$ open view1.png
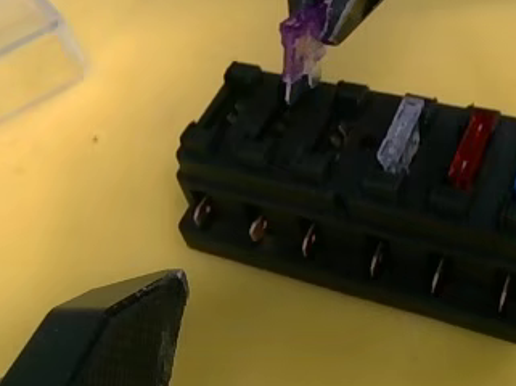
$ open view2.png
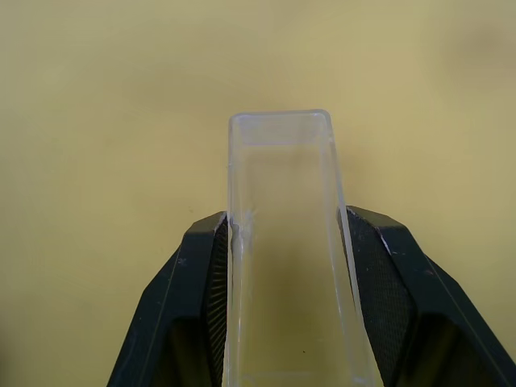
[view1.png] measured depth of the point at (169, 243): 18 centimeters
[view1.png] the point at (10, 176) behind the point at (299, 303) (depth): 4 centimeters
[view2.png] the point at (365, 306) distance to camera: 8 centimeters
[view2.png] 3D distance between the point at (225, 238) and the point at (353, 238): 3 centimeters
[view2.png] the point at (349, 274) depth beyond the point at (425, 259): 2 centimeters
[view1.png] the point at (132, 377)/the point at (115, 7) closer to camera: The point at (132, 377)
